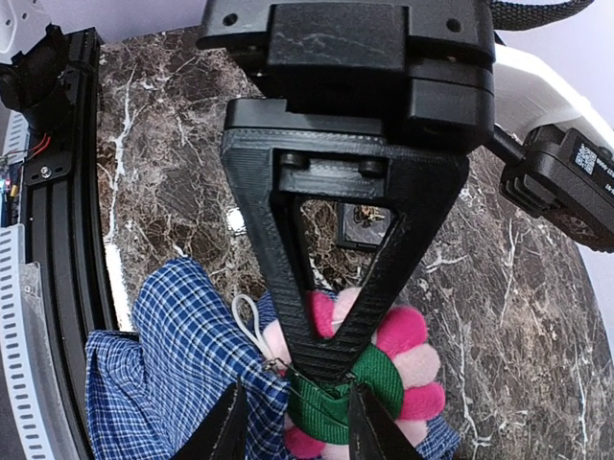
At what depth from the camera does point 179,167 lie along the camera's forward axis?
0.357 metres

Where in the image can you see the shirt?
[182,356]

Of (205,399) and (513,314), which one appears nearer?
(205,399)

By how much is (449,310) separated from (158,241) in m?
0.338

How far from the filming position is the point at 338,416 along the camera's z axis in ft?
0.306

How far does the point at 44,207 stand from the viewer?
304 mm

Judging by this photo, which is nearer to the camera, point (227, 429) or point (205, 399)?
point (227, 429)

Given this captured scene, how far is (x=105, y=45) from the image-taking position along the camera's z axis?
1.349ft

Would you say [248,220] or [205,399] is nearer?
[248,220]

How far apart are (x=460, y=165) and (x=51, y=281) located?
1.222 ft

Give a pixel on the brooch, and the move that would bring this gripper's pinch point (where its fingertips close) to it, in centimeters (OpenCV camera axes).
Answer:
[408,369], offset (3.4, -0.8, -0.1)

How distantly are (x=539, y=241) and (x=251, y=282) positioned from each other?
0.446m

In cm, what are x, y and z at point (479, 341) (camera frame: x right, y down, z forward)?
(22.4, 13.7, 34.8)

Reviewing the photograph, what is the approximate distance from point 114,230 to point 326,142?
31.4cm

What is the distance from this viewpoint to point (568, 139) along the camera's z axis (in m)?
0.072

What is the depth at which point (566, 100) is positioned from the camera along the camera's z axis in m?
0.068

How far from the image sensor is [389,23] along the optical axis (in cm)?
5.1

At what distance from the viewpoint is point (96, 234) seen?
1.024 feet

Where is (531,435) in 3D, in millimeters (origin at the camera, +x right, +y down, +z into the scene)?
(320, 282, 311)
